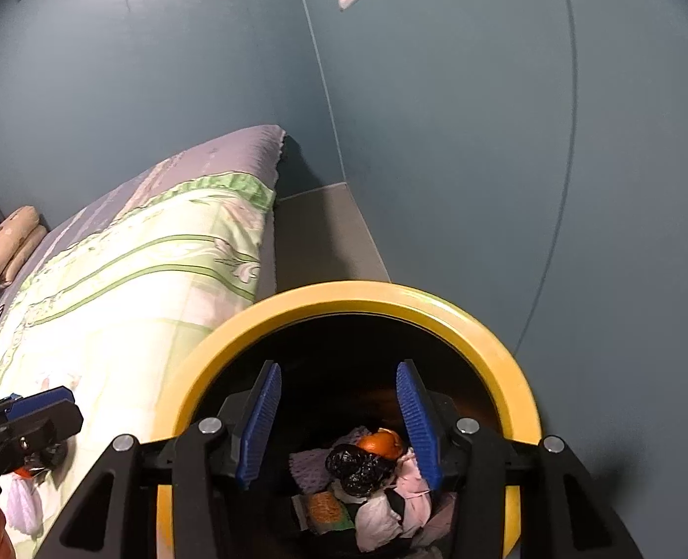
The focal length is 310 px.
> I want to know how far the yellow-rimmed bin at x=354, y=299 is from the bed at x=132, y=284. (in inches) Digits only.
13.6
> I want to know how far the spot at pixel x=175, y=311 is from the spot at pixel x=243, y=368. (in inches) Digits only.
5.8
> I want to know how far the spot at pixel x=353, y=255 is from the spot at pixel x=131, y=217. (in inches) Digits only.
32.1
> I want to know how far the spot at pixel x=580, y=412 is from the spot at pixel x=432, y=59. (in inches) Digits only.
15.8
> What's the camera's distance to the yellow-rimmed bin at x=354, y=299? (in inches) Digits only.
10.2
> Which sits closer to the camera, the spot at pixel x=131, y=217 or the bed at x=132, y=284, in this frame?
bed at x=132, y=284
